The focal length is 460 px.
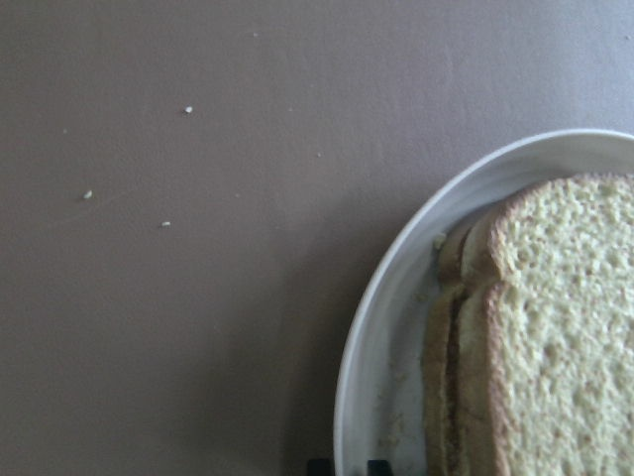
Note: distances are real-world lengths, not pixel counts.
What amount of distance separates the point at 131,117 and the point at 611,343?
0.16m

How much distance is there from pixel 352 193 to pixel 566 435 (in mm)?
99

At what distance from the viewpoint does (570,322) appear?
0.14m

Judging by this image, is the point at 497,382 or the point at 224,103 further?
the point at 224,103

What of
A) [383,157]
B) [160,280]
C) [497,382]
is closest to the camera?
[497,382]

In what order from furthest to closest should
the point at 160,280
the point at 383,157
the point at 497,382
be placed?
1. the point at 383,157
2. the point at 160,280
3. the point at 497,382

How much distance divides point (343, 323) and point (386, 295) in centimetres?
1.9

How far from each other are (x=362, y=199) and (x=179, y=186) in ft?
0.21

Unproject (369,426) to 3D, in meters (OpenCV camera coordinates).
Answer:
(0.017, 0.061, 0.150)

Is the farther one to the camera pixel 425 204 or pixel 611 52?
pixel 611 52

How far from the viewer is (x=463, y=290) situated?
0.14 metres

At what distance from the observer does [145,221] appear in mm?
146

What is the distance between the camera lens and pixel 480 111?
18.0 cm

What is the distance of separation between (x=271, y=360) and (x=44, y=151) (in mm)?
97

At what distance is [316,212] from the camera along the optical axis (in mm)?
162

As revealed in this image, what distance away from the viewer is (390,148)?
0.17 m

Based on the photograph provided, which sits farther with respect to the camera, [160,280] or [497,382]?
[160,280]

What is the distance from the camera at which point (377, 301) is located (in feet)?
0.51

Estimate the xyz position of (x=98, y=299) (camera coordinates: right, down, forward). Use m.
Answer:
(-0.068, 0.018, 0.143)

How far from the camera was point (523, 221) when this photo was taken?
138 mm

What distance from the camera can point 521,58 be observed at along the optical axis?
0.19 m

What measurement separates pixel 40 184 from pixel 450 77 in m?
0.15

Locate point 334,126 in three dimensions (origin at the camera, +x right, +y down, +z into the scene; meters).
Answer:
(0.006, -0.041, 0.164)
